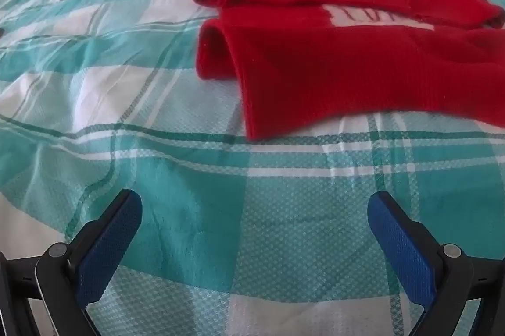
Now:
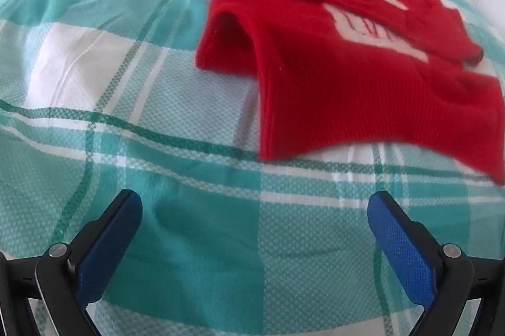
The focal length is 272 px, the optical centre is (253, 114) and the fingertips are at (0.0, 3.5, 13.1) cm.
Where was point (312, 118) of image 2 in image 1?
[296, 99]
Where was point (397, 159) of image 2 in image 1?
[398, 125]
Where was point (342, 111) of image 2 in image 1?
[329, 89]
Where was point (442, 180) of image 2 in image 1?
[458, 142]
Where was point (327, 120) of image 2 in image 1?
[313, 99]
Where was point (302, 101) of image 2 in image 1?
[283, 86]
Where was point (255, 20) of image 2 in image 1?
[230, 28]
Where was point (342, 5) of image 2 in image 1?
[341, 1]
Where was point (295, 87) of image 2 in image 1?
[274, 76]
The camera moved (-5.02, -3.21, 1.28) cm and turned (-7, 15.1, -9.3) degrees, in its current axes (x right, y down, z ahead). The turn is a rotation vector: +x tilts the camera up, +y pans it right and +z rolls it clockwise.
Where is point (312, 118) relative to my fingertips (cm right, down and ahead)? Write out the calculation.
In image 1: (296, 99)
Lens distortion: small
Corrected for the turn = (296, 99) rotated by (7, -15.1, 9.3) degrees = (229, 67)
Disparity in x = 229 − 312 = -83 px
Pixels from centre = 229 − 253 = -24 px
Depth = (focal length × move right − pixels from centre × move ahead) / disparity = (272 × (-5.02) − (-24) × 1.28) / (-83) = (-1365.44 − (-30.72)) / (-83) = -1334.72 / (-83) = 16.1 cm
Right of the camera = (x − centre x) × depth / focal length = (312 − 253) × 16.1 / 272 = 3.5 cm
Down from the camera = (y − centre y) × depth / focal length = (118 − 114) × 16.1 / 272 = 0.2 cm
Offset = (right, down, depth) − fingertips = (3.5, 0.2, 16.1) − (0.0, 3.5, 13.1) = (3.5, -3.3, 3.0) cm
If I closed now, would that point be between the fingertips? no
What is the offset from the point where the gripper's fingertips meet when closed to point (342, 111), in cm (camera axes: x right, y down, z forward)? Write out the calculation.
In image 1: (329, 89)
Lens distortion: small
Corrected for the turn = (329, 89) rotated by (7, -15.1, 9.3) degrees = (262, 63)
Disparity in x = 262 − 342 = -80 px
Pixels from centre = 262 − 253 = 9 px
Depth = (focal length × move right − pixels from centre × move ahead) / disparity = (272 × (-5.02) − 9 × 1.28) / (-80) = (-1365.44 − 11.52) / (-80) = -1376.96 / (-80) = 17.2 cm
Right of the camera ≈ 5.9 cm
Down from the camera ≈ -0.2 cm
Offset = (right, down, depth) − fingertips = (5.9, -0.2, 17.2) − (0.0, 3.5, 13.1) = (5.9, -3.7, 4.1) cm
If I closed now, would that point be between the fingertips? no
